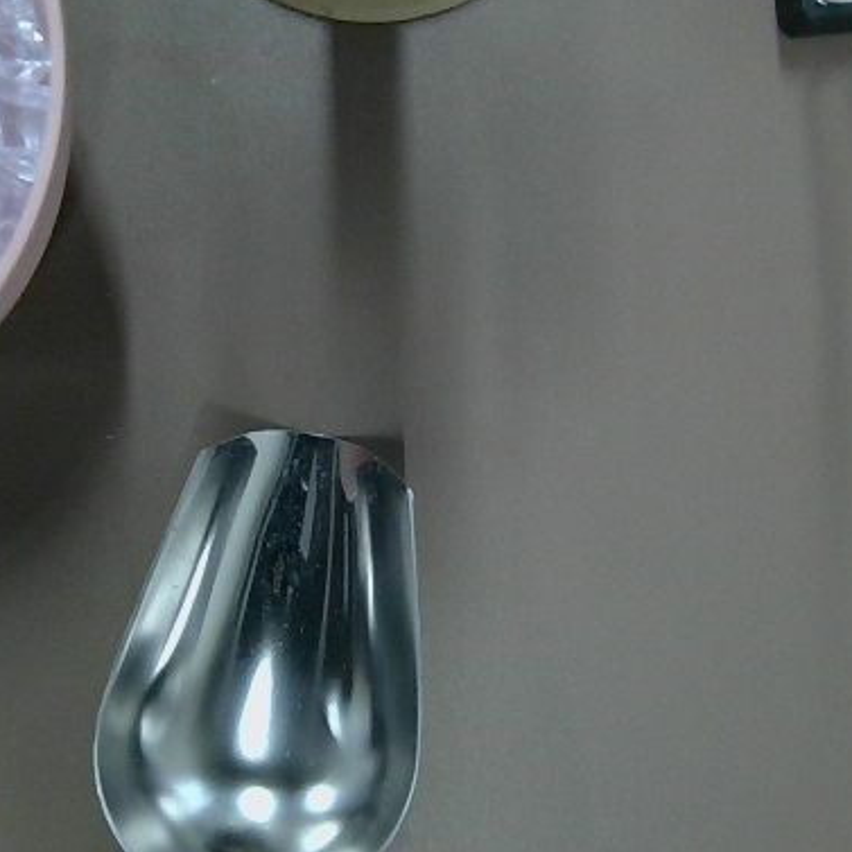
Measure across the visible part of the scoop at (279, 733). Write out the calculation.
Physical span ≈ 10.0 cm
Opposite edges: (96, 733), (419, 733)
Span in pixels = 419 - 96 = 323 px
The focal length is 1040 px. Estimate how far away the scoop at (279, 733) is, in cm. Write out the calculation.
Distance = focal length · physical span / span in pixels = 1040 · 10.0 / 323 = 32.2 cm
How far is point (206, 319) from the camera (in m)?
0.35
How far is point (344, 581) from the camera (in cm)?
33.4
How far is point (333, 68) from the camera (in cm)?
35.0
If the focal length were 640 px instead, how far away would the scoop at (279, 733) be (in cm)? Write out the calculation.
Distance = focal length · physical span / span in pixels = 640 · 10.0 / 323 = 19.8 cm
